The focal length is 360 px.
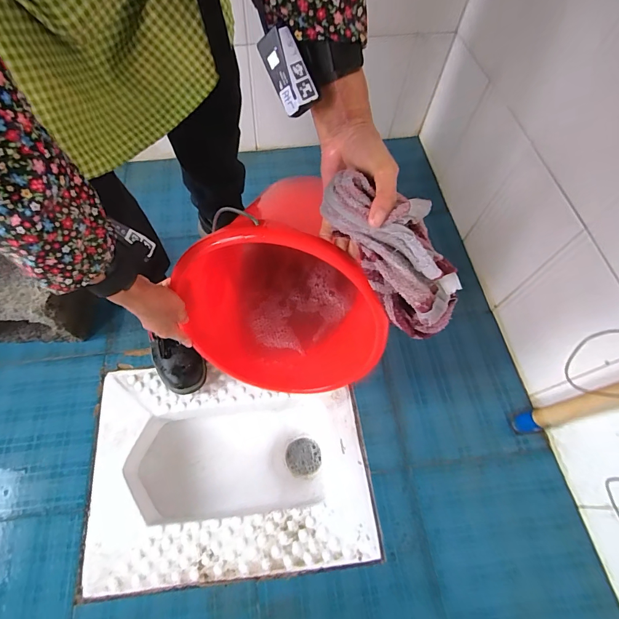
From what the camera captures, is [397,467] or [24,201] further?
[397,467]

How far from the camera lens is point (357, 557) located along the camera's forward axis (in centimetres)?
61.6

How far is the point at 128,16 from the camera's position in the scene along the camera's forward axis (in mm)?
406

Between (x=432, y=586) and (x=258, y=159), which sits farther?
(x=258, y=159)

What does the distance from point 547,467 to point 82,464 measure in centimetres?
87.4

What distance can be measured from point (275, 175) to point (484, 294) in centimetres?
61.1

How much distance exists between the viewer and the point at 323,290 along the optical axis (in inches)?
25.86

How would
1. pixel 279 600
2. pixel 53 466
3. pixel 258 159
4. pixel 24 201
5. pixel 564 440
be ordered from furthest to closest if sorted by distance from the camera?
pixel 258 159
pixel 564 440
pixel 53 466
pixel 279 600
pixel 24 201

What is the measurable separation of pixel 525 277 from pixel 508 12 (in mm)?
496

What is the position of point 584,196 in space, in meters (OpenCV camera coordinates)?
(0.437, -0.180, 0.602)

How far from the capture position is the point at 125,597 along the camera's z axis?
1.852 feet

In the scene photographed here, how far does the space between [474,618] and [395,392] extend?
368mm

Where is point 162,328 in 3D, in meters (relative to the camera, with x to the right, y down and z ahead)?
(-0.194, 0.026, 0.458)

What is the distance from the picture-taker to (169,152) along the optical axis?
1.09 meters

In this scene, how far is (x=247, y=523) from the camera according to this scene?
0.62m

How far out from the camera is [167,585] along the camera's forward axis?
57.8cm

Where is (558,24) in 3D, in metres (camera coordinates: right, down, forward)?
(0.410, -0.472, 0.624)

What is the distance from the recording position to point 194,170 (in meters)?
0.67

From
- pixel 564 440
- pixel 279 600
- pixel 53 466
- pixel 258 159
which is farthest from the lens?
pixel 258 159

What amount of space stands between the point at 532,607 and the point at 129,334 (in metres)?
0.87

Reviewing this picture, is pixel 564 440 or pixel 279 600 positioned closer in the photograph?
pixel 279 600

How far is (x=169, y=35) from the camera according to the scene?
1.338ft

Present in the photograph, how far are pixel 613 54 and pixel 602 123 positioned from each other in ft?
0.30
